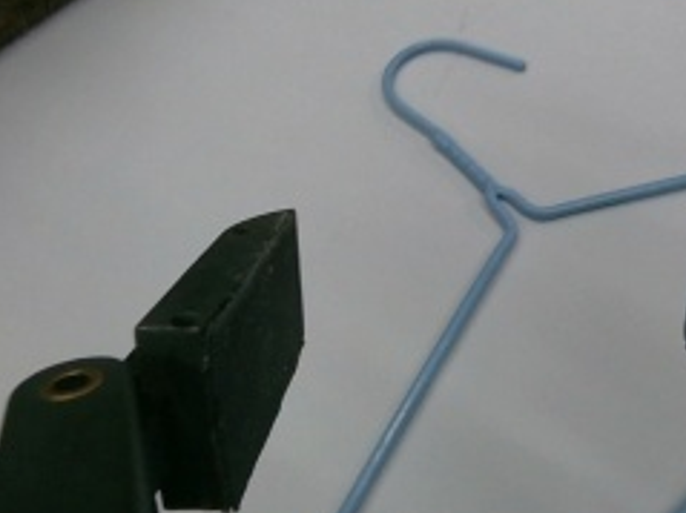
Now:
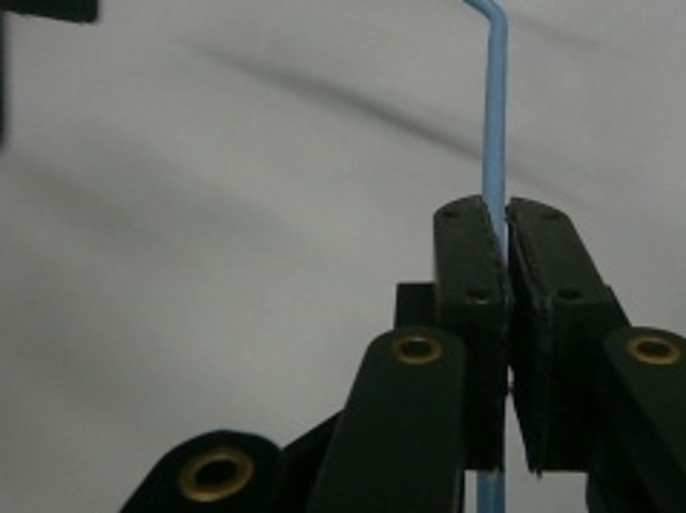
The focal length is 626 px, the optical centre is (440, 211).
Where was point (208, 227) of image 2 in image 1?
hidden
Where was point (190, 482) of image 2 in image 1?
on the gripper
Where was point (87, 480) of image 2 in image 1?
out of view
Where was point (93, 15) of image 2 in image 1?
moved
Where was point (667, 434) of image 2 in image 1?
on the gripper
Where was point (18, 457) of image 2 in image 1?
out of view
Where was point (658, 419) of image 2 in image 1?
on the gripper
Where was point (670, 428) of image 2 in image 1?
on the gripper
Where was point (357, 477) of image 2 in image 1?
on the gripper
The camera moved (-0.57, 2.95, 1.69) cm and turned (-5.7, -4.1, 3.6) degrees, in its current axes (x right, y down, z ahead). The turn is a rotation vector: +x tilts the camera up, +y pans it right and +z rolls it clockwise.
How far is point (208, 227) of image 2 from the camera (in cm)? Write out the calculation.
In image 1: hidden, so can't triangulate
Depth by eye: about 19.1 cm
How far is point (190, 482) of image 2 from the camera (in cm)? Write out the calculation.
In image 1: it moves with the camera, so can't triangulate
Depth by eye: about 5.4 cm
